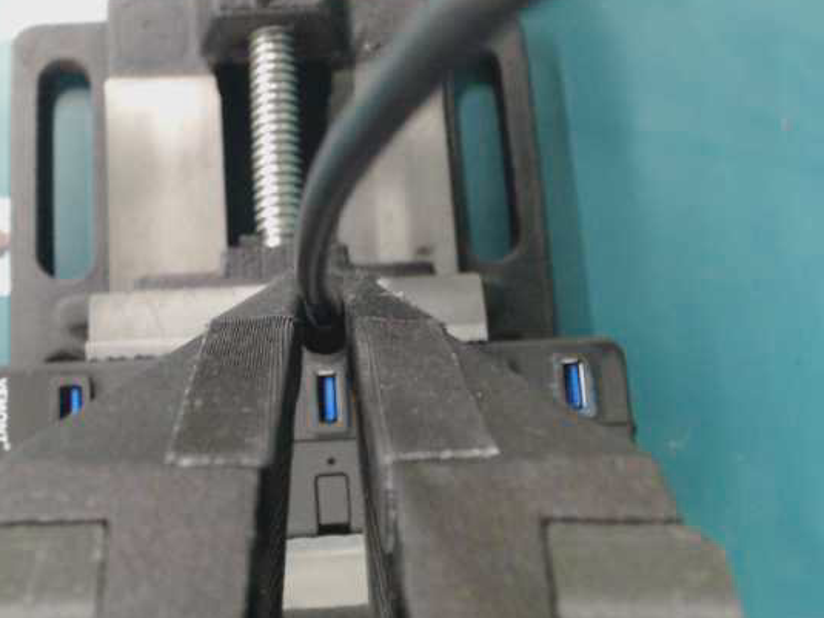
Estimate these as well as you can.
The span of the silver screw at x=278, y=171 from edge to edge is 12 mm.
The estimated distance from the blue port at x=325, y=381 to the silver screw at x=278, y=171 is 61 mm.
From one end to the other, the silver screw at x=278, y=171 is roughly 63 mm.
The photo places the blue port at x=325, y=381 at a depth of 249 mm.
